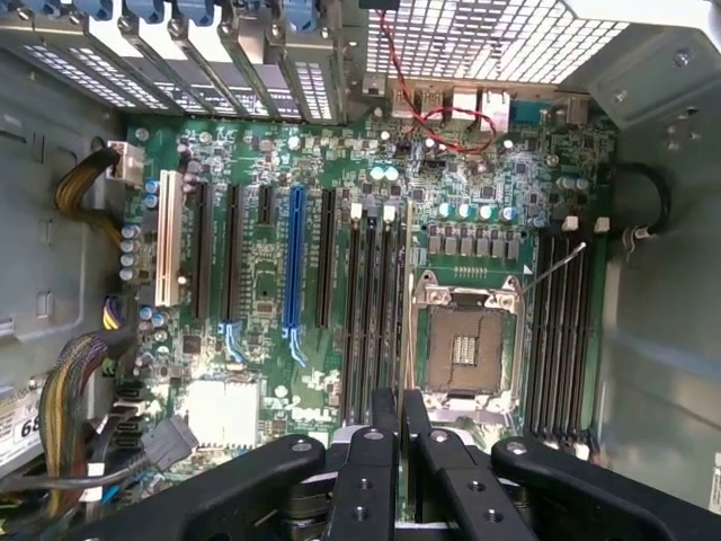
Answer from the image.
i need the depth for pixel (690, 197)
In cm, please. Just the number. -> 22.5
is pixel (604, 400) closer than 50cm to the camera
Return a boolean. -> true
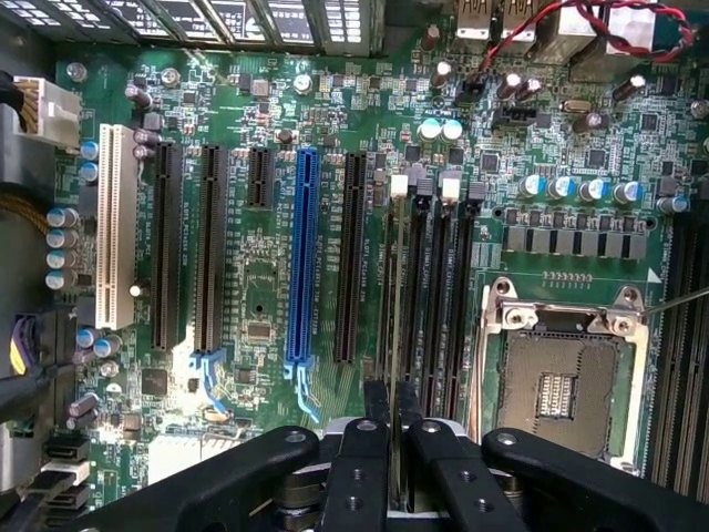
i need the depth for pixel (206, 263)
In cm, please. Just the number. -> 18.5
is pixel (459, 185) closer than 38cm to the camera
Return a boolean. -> true
